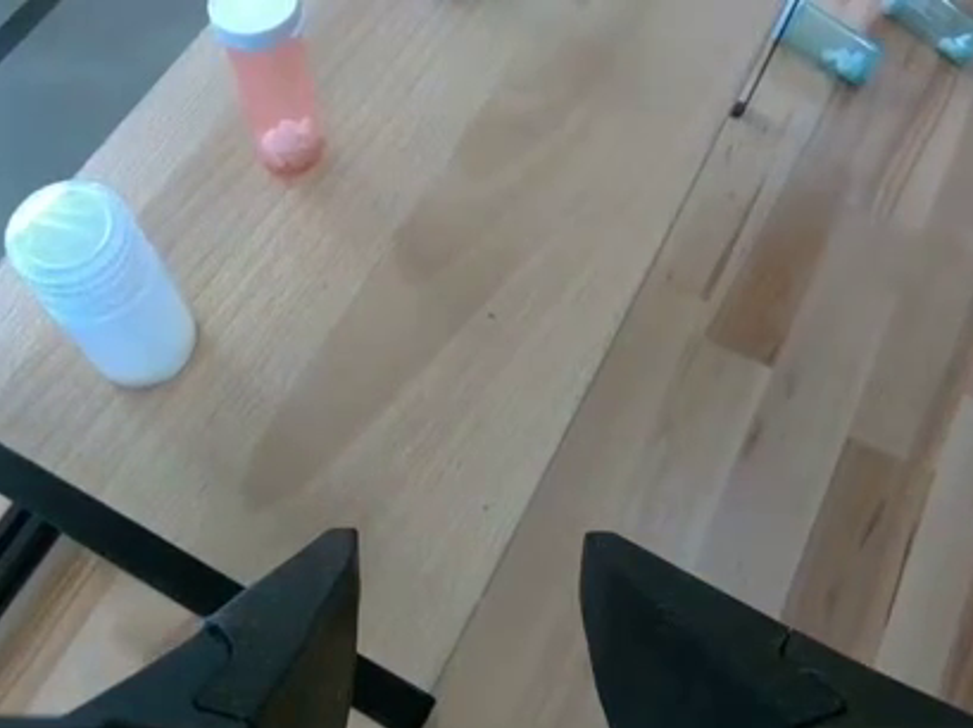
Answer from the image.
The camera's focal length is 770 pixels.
in the cam frame, jaws up or down toward the pink bottle at <284, 110>
up

How far is the white bottle at <84, 258> in front of your fingers, counting only the direction they point? No need to be exact.
about 10cm

Give me the in-plane correction for aiming the gripper at the white bottle at <84, 258>. No need to be exact.
left 9cm; up 3cm

what's the forward distance to the pink bottle at <284, 110> from the fingertips along the gripper's pointing direction
No need to be exact.
about 17cm

How far is the pink bottle at <284, 110> laterally from where the fingertips are? No need to be exact.
left 5cm

